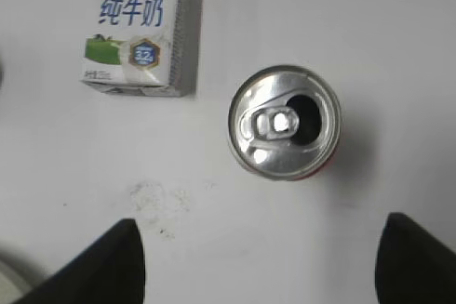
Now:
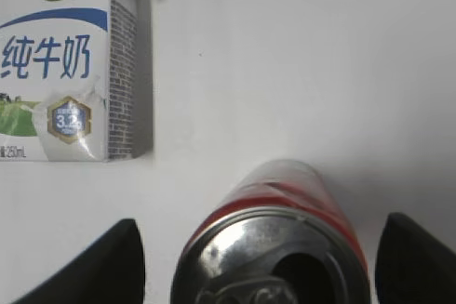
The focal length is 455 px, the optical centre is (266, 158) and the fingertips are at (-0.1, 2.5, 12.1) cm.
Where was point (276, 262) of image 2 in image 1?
[288, 100]
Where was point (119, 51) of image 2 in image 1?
[181, 12]
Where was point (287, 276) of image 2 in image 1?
[293, 107]
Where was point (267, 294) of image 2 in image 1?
[282, 114]
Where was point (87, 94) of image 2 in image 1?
[158, 37]
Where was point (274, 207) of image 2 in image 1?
[288, 68]
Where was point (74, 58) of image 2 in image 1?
[151, 13]
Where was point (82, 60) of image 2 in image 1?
[156, 15]
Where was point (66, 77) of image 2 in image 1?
[145, 25]
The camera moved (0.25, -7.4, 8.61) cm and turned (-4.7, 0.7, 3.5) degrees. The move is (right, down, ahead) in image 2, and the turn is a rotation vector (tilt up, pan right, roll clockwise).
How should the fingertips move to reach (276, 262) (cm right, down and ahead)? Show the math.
In image 1: (288, 100)
Lens distortion: small
Without the rotation = (288, 100) rotated by (4.7, -0.7, -3.5) degrees = (278, 61)
Shift in y = 61 - 262 = -201 px
Pixels from centre = 61 - 158 = -97 px
Depth = (focal length * move down - pixels from centre * move ahead) / shift = (455 * (-7.4) - (-97) * 8.61) / (-201) = (-3367 - (-835.17)) / (-201) = -2531.83 / (-201) = 12.6 cm
Right of the camera = (x - centre x) * depth / focal length = (276 - 266) * 12.6 / 455 = 0.3 cm
Down from the camera = (y - centre y) * depth / focal length = (262 - 158) * 12.6 / 455 = 2.9 cm
From the fingertips = (right, down, depth) - fingertips = (0.3, 2.9, 12.6) - (-0.1, 2.5, 12.1) = (0.4, 0.4, 0.5) cm
If I closed now, would that point be between the fingertips? yes
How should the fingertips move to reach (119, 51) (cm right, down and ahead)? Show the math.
In image 1: (181, 12)
Lens distortion: small
Without the rotation = (181, 12) rotated by (4.7, -0.7, -3.5) degrees = (162, -25)
Shift in y = -25 - 51 = -76 px
Pixels from centre = -25 - 158 = -183 px
Depth = (focal length * move down - pixels from centre * move ahead) / shift = (455 * (-7.4) - (-183) * 8.61) / (-76) = (-3367 - (-1575.63)) / (-76) = -1791.37 / (-76) = 23.6 cm
Right of the camera = (x - centre x) * depth / focal length = (119 - 266) * 23.6 / 455 = -7.6 cm
Down from the camera = (y - centre y) * depth / focal length = (51 - 158) * 23.6 / 455 = -5.5 cm
From the fingertips = (right, down, depth) - fingertips = (-7.6, -5.5, 23.6) - (-0.1, 2.5, 12.1) = (-7.5, -8.0, 11.5) cm
If I closed now, would that point be between the fingertips? no
